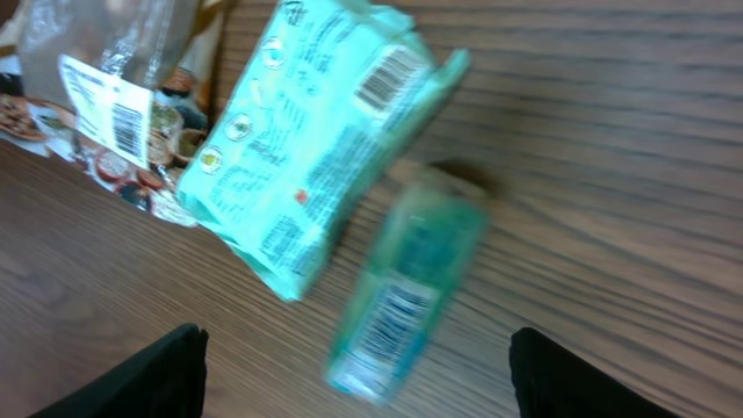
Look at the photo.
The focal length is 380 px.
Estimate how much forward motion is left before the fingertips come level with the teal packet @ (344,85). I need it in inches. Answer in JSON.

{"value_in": 3}

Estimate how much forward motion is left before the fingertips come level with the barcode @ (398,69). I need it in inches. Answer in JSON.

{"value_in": 3}

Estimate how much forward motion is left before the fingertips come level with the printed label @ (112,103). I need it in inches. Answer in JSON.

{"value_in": 4}

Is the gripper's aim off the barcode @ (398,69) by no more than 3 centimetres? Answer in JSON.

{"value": false}

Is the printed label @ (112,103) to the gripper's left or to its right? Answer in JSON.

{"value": "left"}

